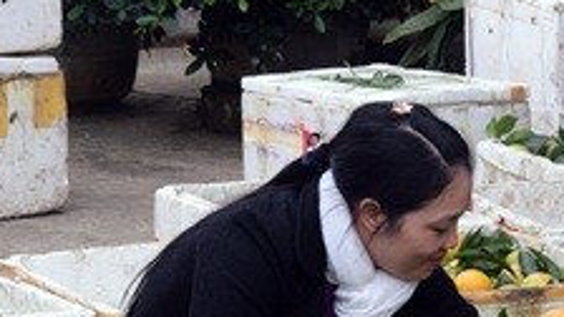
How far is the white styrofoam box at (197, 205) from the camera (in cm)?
522.3
